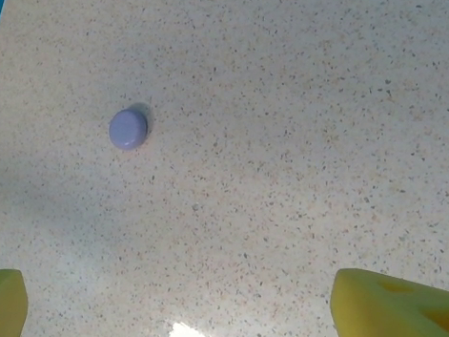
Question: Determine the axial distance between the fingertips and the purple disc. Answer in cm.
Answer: 33.6 cm.

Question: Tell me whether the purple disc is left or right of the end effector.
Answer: Left.

